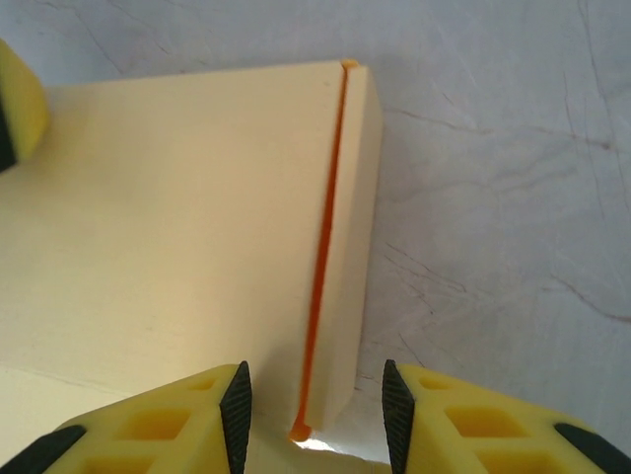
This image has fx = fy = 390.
Input: distance camera the surface at (x=487, y=126)
Use centimetres.
Output: 13.4
Input: Of the surface at (x=522, y=220) and the surface at (x=550, y=418), which one is farther from the camera?
Output: surface at (x=522, y=220)
Input: how far away is the surface at (x=336, y=279) from the camera in this shot
Use centimetres.
Output: 11.0
